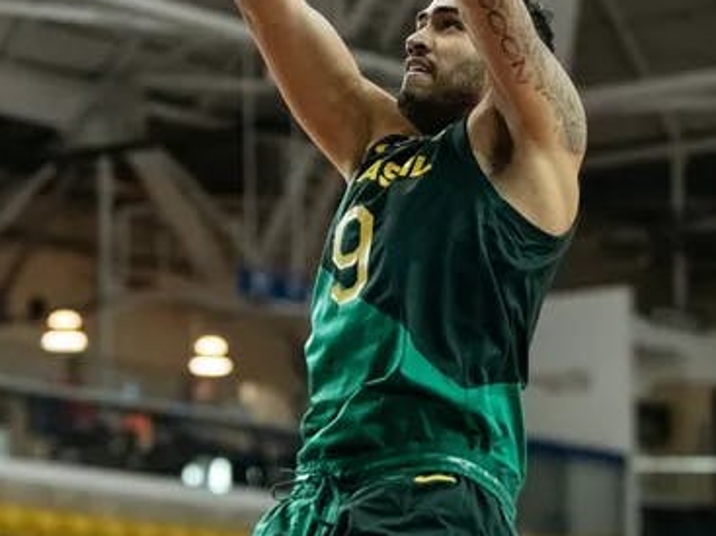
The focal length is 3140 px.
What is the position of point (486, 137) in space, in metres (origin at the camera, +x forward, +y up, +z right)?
(4.67, 0.19, 0.19)

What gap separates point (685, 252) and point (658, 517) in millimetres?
4653

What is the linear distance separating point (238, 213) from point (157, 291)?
278 cm

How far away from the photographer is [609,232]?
29872mm

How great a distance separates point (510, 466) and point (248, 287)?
19326 mm

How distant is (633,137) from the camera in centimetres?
2951

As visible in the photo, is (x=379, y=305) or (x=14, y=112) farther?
(x=14, y=112)

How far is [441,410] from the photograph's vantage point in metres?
4.52

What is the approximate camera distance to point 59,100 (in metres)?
27.2

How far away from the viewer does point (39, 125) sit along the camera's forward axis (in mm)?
27503

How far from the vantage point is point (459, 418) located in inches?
178

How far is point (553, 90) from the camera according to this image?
459 cm

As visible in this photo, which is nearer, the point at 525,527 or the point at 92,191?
the point at 525,527

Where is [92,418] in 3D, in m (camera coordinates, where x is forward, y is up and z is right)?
(22.18, -1.06, -1.87)

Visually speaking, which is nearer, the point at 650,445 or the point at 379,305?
the point at 379,305

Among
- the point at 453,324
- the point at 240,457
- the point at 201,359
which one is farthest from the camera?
the point at 201,359

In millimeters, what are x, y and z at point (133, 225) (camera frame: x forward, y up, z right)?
(30908, 422, -2207)

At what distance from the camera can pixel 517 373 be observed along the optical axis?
463cm

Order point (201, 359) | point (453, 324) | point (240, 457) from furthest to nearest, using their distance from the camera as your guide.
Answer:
point (201, 359), point (240, 457), point (453, 324)

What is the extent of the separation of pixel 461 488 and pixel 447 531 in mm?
85

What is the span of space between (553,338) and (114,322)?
4834 millimetres

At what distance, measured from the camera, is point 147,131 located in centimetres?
2797

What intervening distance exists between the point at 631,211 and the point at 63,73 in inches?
231
